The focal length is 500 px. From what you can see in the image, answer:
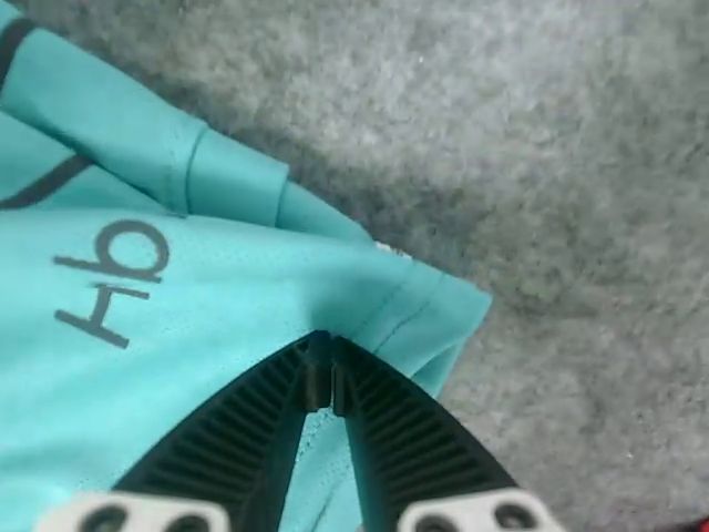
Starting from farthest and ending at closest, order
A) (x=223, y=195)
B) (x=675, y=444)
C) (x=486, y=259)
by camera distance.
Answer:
(x=675, y=444) > (x=486, y=259) > (x=223, y=195)

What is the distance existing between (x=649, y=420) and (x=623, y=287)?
0.048 meters

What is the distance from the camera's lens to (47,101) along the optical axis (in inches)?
3.95

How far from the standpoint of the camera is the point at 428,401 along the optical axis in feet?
0.337

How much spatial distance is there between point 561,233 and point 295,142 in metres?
0.072

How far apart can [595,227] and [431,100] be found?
0.054 m

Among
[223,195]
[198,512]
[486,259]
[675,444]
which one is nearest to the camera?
[198,512]

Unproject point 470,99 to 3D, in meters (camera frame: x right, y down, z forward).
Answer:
(0.025, -0.039, 0.117)

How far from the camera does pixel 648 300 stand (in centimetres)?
13.8

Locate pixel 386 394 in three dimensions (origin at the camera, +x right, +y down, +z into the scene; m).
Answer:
(0.004, 0.027, 0.106)

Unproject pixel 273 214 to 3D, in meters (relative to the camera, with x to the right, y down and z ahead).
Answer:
(-0.020, -0.012, 0.110)

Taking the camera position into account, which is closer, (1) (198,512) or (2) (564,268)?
(1) (198,512)

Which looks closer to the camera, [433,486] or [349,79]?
[433,486]

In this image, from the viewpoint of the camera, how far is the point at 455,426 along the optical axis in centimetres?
9.6

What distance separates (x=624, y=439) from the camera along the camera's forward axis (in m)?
0.156

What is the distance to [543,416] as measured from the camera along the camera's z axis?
15.2 cm

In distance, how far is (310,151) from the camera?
121 mm

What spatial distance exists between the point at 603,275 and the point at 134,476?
0.389ft

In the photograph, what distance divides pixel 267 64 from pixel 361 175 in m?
0.033

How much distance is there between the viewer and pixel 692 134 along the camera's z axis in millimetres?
121

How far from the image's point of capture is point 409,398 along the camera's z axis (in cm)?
10.4
